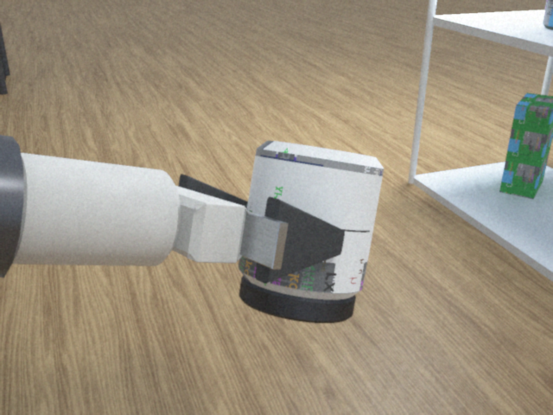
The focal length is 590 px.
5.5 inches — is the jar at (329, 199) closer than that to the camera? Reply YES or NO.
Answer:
NO
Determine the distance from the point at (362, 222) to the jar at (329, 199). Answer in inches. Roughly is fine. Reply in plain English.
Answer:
Between the point at (362, 222) and the jar at (329, 199), the distance is 1 inch.
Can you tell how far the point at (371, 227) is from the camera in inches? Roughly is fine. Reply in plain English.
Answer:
Along the camera's viewing axis, the point at (371, 227) is 14 inches out.
